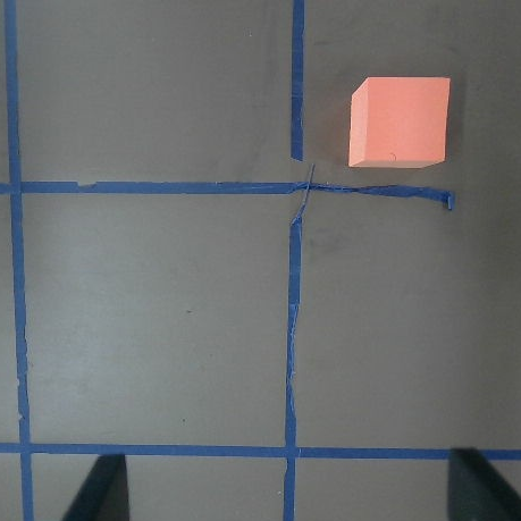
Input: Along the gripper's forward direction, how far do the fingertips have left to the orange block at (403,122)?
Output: The orange block at (403,122) is 24.6 centimeters ahead.
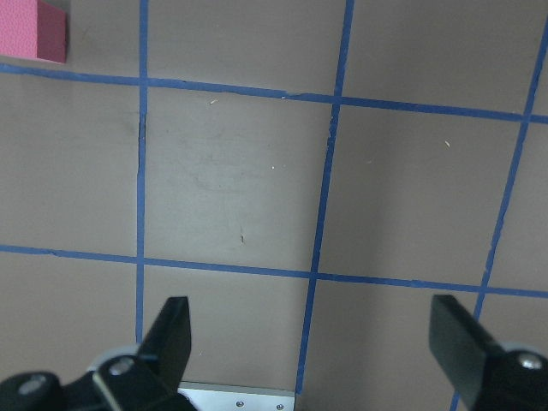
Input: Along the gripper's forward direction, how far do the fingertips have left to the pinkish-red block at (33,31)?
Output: The pinkish-red block at (33,31) is 29.6 centimeters ahead.
